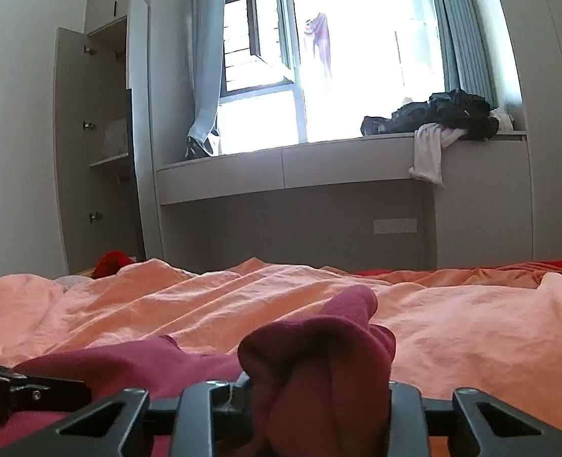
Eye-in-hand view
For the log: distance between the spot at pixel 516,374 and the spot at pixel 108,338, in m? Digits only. 0.468
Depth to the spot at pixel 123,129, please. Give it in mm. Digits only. 2226
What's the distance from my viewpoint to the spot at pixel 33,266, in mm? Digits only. 1713
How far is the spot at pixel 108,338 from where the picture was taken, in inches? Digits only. 17.8
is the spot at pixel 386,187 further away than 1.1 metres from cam Yes
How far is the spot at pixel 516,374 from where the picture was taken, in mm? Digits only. 204
